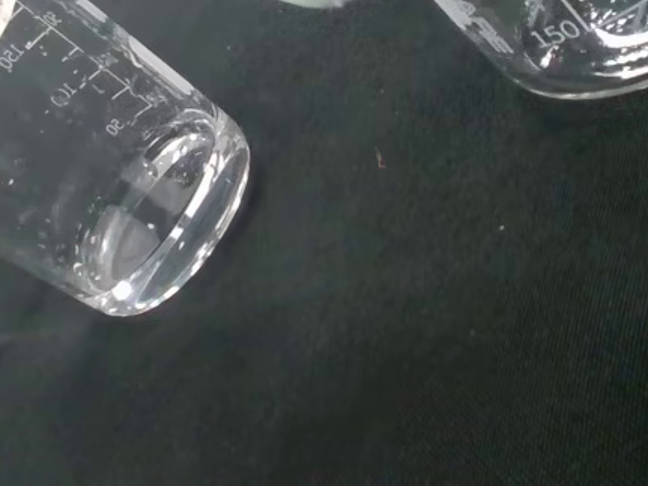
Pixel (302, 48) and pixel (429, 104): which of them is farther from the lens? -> pixel (302, 48)
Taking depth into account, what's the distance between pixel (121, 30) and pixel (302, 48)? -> 5.5 cm
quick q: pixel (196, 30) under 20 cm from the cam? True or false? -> false
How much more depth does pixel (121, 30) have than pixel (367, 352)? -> 6.2 cm
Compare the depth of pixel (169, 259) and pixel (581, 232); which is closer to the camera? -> pixel (581, 232)
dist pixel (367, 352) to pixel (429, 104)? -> 6.2 cm
